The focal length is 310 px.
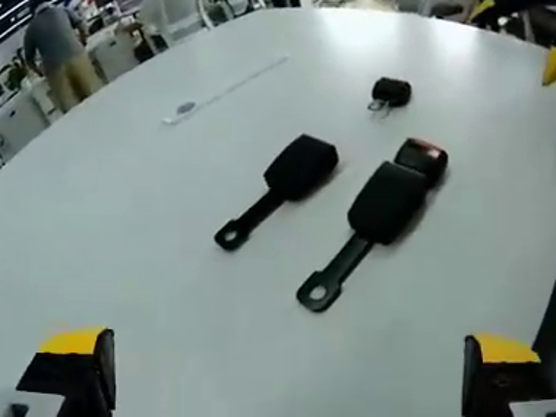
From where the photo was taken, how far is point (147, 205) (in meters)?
0.380

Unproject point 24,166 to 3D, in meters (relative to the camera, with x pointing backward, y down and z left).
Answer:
(-0.615, -0.097, 0.678)

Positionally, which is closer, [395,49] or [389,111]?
[389,111]

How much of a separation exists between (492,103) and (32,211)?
2.660 feet

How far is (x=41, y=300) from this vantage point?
307 mm

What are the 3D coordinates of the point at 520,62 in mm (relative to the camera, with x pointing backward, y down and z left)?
(-446, -296, -508)

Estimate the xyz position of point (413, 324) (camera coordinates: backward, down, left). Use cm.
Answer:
(-21.6, 9.3, -10.5)

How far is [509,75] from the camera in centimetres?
41.6

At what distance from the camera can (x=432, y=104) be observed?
0.395 meters

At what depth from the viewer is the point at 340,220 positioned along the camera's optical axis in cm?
30.0

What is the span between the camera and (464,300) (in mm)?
214

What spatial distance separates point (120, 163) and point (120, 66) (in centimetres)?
259.8

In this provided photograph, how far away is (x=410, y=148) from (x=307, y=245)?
15.0 centimetres

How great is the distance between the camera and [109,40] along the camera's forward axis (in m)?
2.234

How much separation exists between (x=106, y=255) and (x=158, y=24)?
263.2 cm

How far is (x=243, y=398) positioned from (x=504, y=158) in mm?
372

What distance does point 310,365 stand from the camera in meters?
0.215

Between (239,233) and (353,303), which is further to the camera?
(239,233)

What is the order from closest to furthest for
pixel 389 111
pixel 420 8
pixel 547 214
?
pixel 547 214
pixel 389 111
pixel 420 8

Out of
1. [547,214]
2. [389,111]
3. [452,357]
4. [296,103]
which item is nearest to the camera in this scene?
[452,357]

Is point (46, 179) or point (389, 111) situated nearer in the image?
point (389, 111)

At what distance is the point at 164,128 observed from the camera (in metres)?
0.513

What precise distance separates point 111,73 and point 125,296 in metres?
2.834
